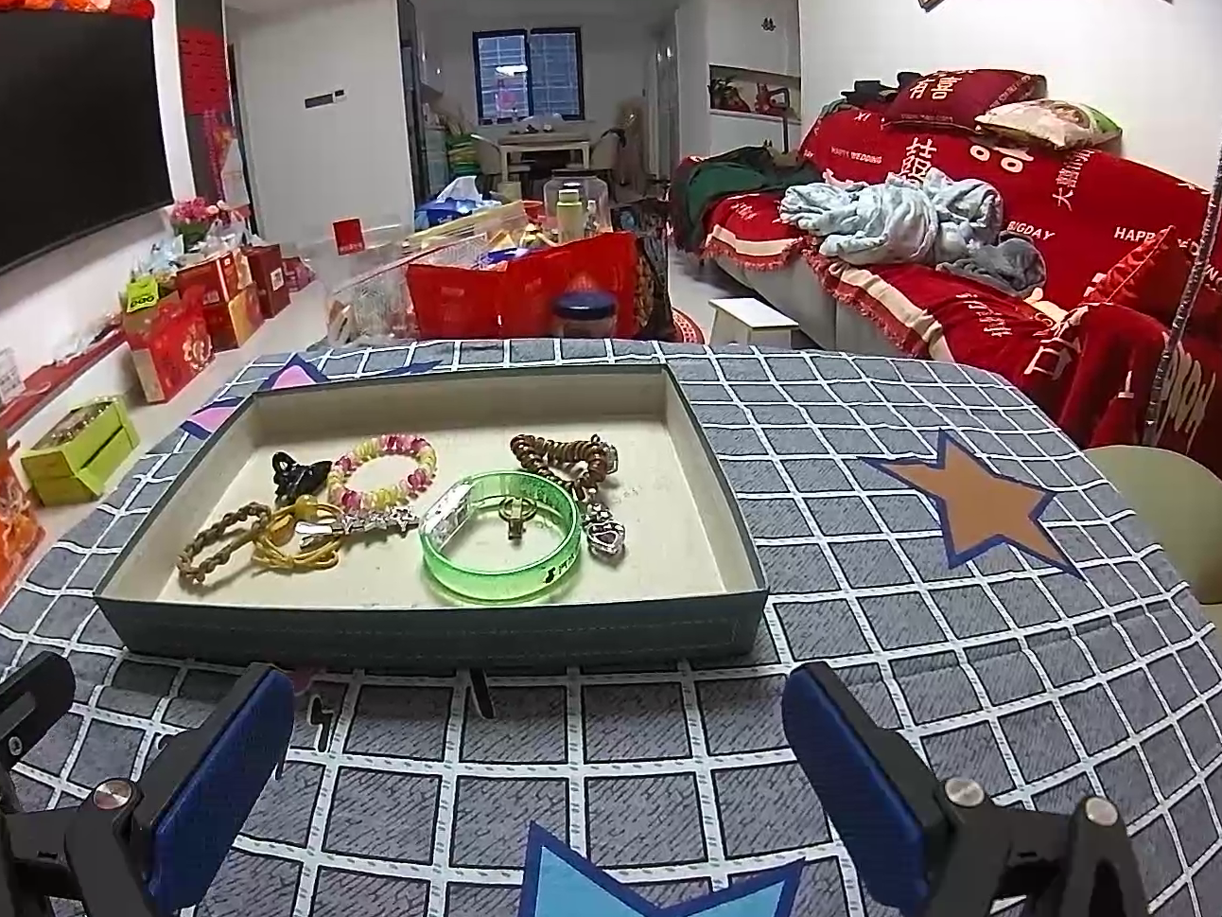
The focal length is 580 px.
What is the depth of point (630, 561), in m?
0.261
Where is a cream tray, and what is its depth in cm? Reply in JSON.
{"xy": [680, 491], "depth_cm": 30.6}
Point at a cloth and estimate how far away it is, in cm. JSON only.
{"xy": [937, 218], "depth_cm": 113.7}
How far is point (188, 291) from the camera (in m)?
2.033
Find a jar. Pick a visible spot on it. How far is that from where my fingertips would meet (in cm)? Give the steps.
Where the fingertips would meet: at (540, 664), depth ≈ 12.9 cm
Jar: at (580, 316), depth ≈ 75.7 cm
Ahead = object depth − fingertip depth = 75.7 − 12.9 = 62.8 cm
Right of the fingertips ≈ 5.9 cm
Down from the fingertips ≈ -28.9 cm
Distance = √(ahead² + right² + down²) = √(62.8² + 5.9² + (-28.9)²) = 69.4 cm
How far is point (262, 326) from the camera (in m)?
2.544
